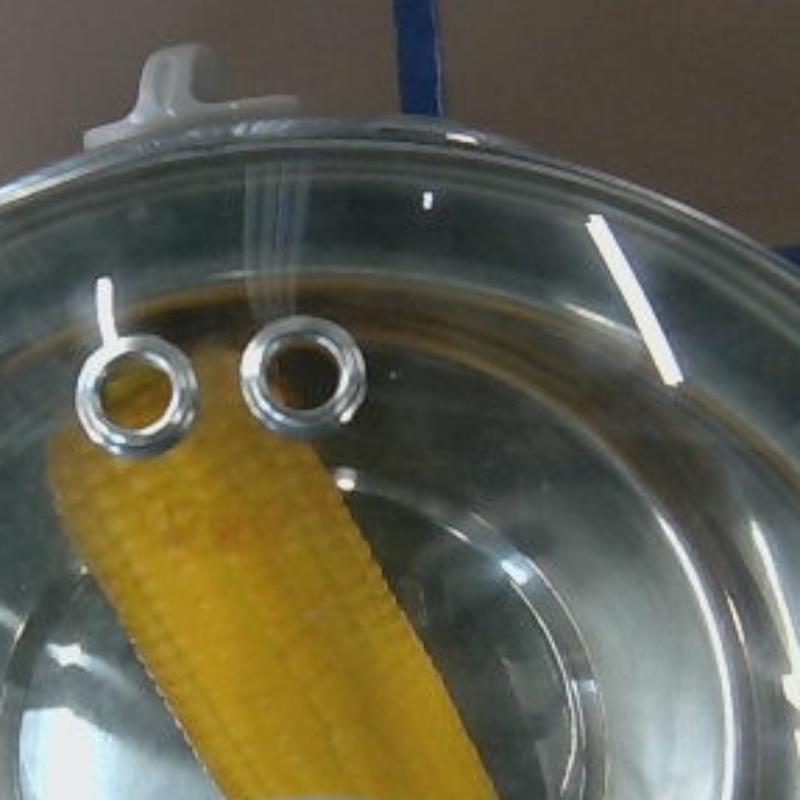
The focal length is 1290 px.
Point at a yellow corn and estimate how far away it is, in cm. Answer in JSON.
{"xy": [224, 547], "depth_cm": 22.5}
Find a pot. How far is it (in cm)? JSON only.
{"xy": [751, 625], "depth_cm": 25.6}
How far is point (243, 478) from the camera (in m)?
0.224
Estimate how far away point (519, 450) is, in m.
0.264
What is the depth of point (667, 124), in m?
0.302
